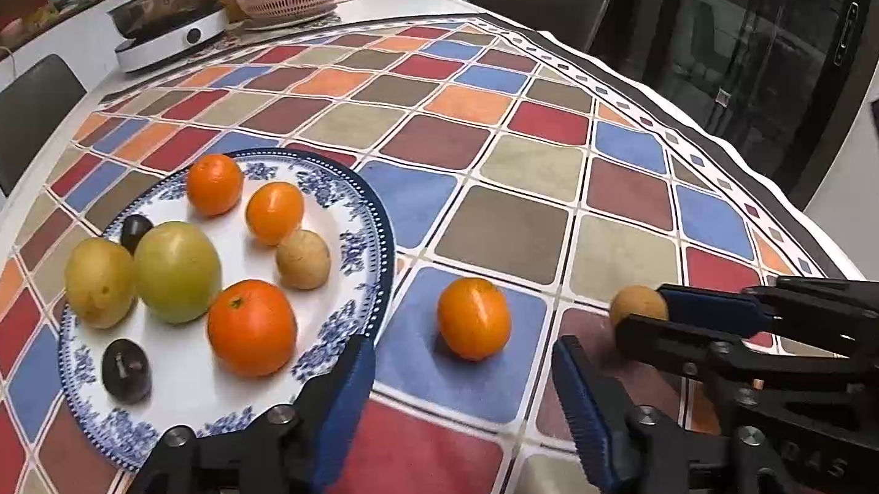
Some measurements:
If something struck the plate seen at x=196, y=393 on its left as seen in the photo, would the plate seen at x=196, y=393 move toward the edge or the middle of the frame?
the middle
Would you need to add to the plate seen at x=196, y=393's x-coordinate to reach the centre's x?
yes
